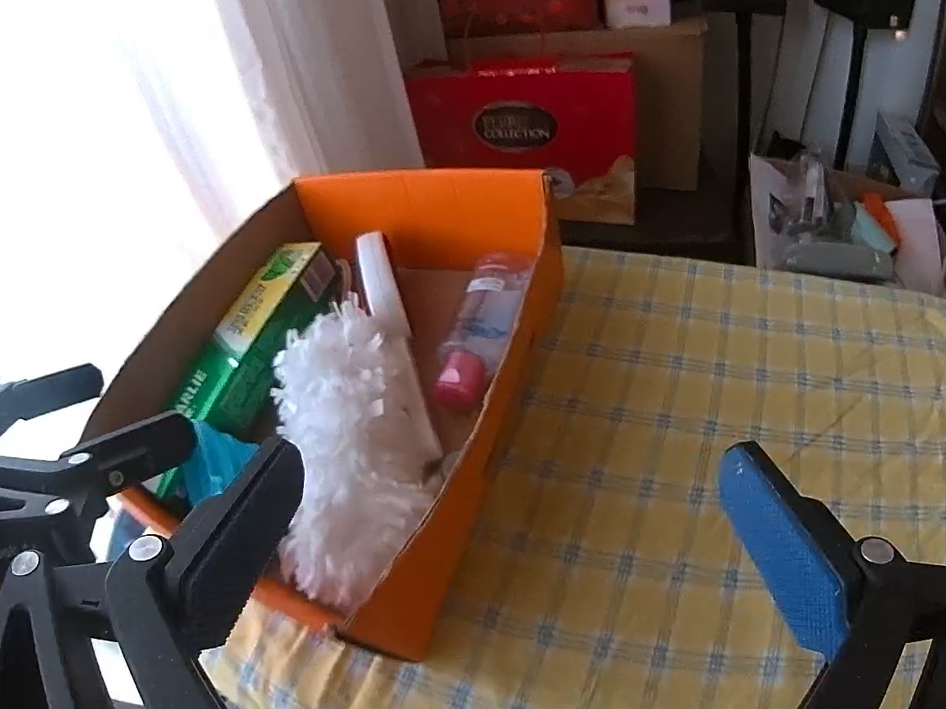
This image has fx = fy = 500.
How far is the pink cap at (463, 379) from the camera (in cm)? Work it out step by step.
Real size ~ 3.7 cm
Opposite edges: (450, 408), (476, 355)
Size in the image = sqrt((476 - 450)**2 + (408 - 355)**2) = 59 px
Distance from the camera = focal length * real size / size in the image = 500 * 3.7 / 59 = 31.4 cm
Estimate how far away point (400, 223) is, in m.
0.402
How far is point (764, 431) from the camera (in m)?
0.273
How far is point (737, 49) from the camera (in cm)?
80.3
